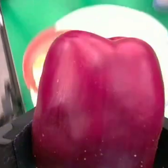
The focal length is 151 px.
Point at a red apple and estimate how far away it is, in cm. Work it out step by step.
Position in the image: (99, 101)
Opposite edges: (37, 99), (164, 99)
Size in pixels = 164 - 37 = 127 px
Physical size ≈ 5.4 cm
Depth = focal length · physical size / size in pixels = 151 · 5.4 / 127 = 6.4 cm
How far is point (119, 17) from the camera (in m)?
0.411
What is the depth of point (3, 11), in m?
0.521
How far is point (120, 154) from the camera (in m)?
0.062
